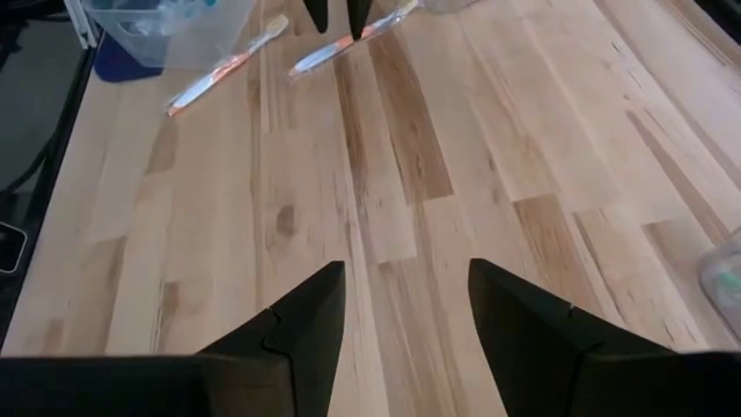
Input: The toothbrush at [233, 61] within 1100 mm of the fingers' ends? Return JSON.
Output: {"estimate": true}
